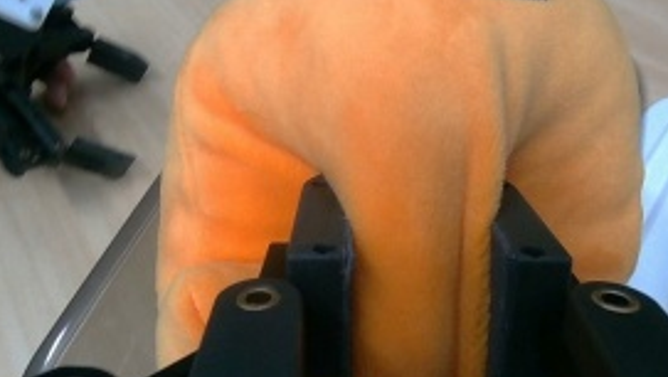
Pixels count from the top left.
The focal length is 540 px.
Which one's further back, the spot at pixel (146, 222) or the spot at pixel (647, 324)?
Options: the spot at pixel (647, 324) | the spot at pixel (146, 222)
the spot at pixel (146, 222)

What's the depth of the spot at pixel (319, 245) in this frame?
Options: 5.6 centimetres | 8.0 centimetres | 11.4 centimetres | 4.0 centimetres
8.0 centimetres

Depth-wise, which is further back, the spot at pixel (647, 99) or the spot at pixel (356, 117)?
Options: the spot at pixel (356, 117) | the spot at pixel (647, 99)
the spot at pixel (647, 99)

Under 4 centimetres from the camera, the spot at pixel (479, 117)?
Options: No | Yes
No

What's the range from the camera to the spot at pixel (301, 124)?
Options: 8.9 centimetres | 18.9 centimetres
8.9 centimetres

